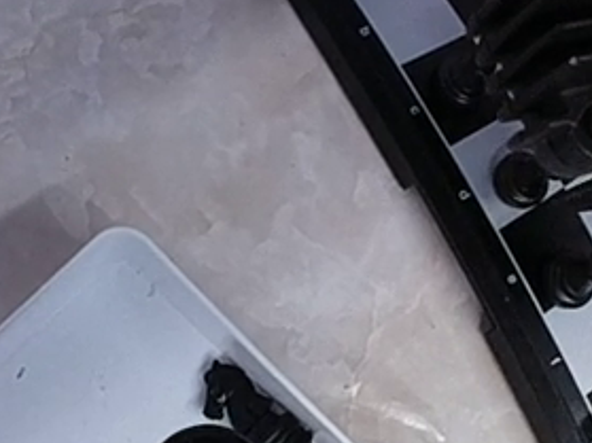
Work out how far the point at (175, 54) is from the camera's viewpoint. (Unit: cm) Round it. 25 centimetres
What's the depth to the point at (382, 149), in cm? Round it. 25 centimetres
Depth reading at the point at (132, 83), in cm? Round it. 24 centimetres
How much distance lies between the point at (183, 119) and the point at (302, 134), point to point, in cm? Round it. 4 centimetres
From the camera, how far is the point at (302, 134), in cm? Round it. 25 centimetres
Please estimate how far the point at (88, 79) lies from the point at (382, 149). (Unit: cm) Round it. 10 centimetres
How far away from the viewer does the point at (183, 119) sit, in cm? Round it. 24 centimetres
what depth is the point at (88, 79) at
(Unit: cm) Round it. 24 centimetres
